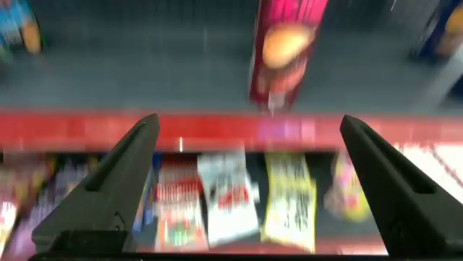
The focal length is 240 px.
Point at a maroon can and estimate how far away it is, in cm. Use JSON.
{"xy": [288, 21], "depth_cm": 22.5}
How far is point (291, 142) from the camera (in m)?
0.30
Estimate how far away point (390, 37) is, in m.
0.55
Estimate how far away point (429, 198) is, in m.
0.07
